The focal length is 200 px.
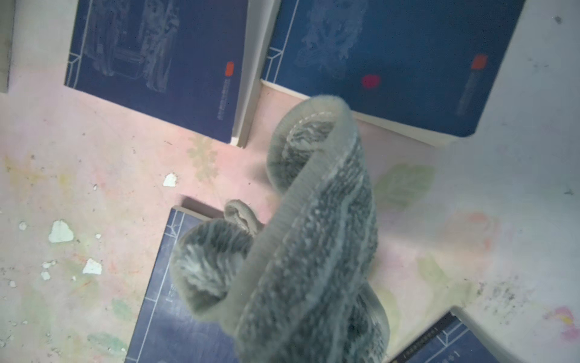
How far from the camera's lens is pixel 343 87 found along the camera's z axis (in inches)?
4.99

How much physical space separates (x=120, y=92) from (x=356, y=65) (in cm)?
15.8

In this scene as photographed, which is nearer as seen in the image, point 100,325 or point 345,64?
point 345,64

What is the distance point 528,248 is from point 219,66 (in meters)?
0.242

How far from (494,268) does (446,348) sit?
65 mm

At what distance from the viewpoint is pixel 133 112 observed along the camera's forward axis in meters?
0.151

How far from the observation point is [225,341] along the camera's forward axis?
15.3cm

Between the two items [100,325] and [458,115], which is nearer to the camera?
[458,115]

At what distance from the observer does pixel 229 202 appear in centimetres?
15.1

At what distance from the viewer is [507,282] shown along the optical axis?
0.147 meters

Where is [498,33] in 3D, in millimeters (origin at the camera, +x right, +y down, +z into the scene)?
(114, -77, 111)

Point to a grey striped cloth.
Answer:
(313, 235)

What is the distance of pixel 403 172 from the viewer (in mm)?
144

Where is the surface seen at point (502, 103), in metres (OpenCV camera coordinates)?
(0.144, -0.051, 0.137)

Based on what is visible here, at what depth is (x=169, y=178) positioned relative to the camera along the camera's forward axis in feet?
0.503

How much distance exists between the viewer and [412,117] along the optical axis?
122 millimetres

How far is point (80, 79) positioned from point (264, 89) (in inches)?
4.96

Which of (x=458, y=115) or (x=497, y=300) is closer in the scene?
(x=458, y=115)
